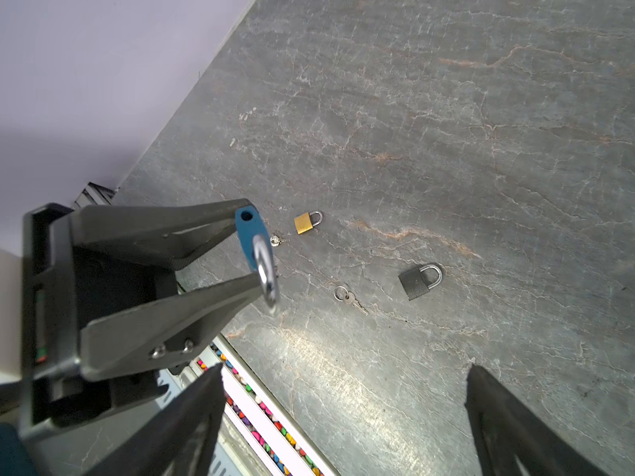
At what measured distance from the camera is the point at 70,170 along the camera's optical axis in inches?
21.81

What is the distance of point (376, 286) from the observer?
35.3 cm

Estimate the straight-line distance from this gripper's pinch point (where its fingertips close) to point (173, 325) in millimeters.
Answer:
81

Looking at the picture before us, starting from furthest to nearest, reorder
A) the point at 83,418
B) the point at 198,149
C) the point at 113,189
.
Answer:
1. the point at 113,189
2. the point at 198,149
3. the point at 83,418

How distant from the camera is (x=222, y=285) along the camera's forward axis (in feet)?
0.45

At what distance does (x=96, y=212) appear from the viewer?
143mm

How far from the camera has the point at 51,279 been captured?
13.6cm

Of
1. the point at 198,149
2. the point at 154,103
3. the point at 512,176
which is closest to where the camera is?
the point at 512,176

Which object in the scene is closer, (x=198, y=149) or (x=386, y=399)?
(x=386, y=399)

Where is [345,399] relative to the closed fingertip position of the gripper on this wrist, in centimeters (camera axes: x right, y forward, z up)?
(2.9, 24.5, -14.3)

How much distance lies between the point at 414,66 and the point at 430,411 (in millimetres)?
448

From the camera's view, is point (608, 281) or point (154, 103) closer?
point (608, 281)

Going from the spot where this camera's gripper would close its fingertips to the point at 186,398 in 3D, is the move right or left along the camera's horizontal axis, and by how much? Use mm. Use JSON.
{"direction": "left", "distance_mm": 48}

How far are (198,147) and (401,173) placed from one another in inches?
14.88

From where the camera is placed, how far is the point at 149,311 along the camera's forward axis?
0.13 m

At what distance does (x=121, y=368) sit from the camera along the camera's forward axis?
5.03 inches

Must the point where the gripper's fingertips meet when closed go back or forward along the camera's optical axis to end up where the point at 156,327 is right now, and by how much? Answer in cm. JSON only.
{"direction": "forward", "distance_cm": 3.2}

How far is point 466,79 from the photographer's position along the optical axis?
1.187 ft

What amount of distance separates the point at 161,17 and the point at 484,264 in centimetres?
65.4

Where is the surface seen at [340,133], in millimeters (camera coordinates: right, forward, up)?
(39, 418, 155)

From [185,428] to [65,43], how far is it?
59.6 centimetres

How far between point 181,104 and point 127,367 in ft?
1.84

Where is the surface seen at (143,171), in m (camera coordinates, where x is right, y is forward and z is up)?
(-0.337, 0.558, 0.123)

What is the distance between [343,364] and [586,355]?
0.27 meters

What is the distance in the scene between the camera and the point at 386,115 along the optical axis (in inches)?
15.56

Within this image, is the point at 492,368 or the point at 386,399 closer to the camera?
the point at 492,368

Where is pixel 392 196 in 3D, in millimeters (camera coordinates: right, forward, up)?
(108, 368, 56)
